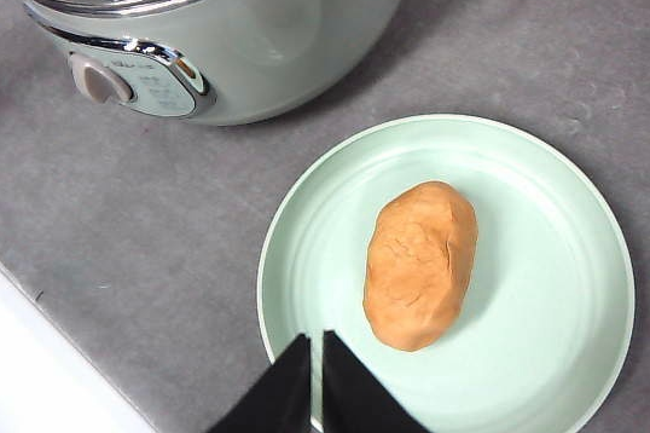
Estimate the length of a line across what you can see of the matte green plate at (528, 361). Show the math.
True size ≈ 19.8 cm
Opposite edges: (267, 235), (629, 337)
Apparent size = √((629 - 267)² + (337 - 235)²) = 376 px
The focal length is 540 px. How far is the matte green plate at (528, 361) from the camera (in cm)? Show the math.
Depth = focal length × true size / apparent size = 540 × 19.8 / 376 = 28.4 cm
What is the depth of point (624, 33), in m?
0.34
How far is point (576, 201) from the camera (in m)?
0.30
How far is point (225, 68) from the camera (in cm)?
30.2
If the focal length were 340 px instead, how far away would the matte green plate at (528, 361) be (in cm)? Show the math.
Depth = focal length × true size / apparent size = 340 × 19.8 / 376 = 17.9 cm
